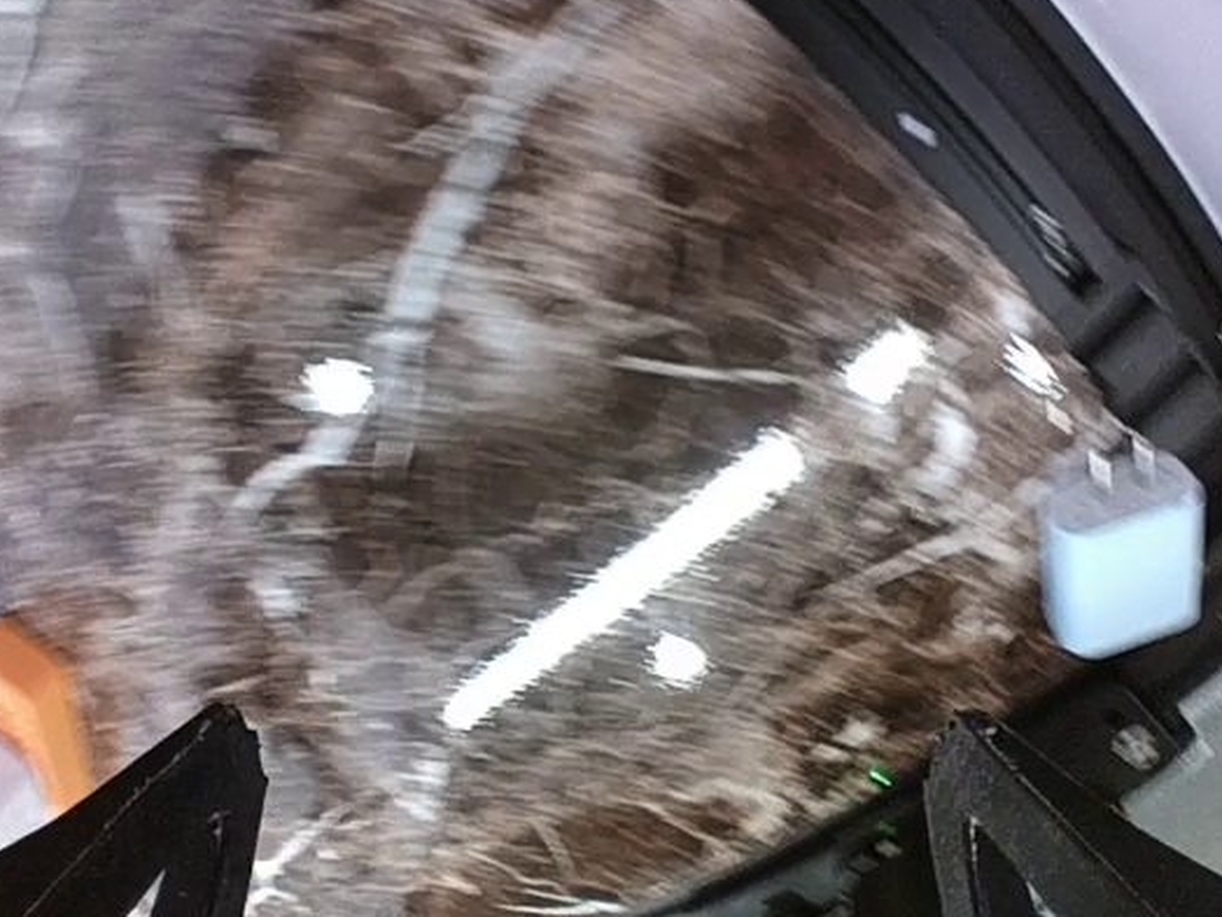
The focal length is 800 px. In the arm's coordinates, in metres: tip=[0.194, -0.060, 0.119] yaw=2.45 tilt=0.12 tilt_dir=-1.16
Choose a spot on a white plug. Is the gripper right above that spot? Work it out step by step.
White plug: at (1122, 521)
Going straight down, the gripper lands at: (651, 391)
Offset right in the picture ≈ 0.121 m
Offset up in the picture ≈ -0.017 m
Picture right, in the arm's axes = (cos(yaw), sin(yaw)) = (cos(2.45), sin(2.45)) = (-0.770, 0.638)
Picture up, in the arm's axes = (-sin(yaw), cos(yaw)) = (-0.638, -0.770)
Move = offset right × picture right + offset up × picture up = 0.121 × (-0.770, 0.638) + (-0.017) × (-0.638, -0.770) = (-0.082, 0.090) m
Target = tip + move = (0.194, -0.060) + (-0.082, 0.090) = (0.112, 0.030) m
Length of the move = √((-0.082)² + 0.090²) = 0.122 m
Lined up (within 0.02 m)? 0.122 ≥ 0.02, so no
